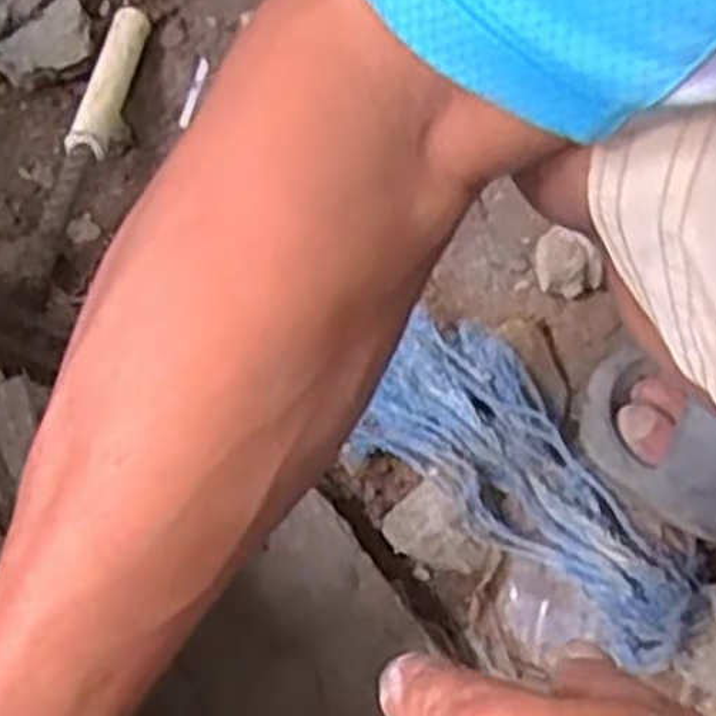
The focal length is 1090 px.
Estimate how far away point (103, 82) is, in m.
0.754
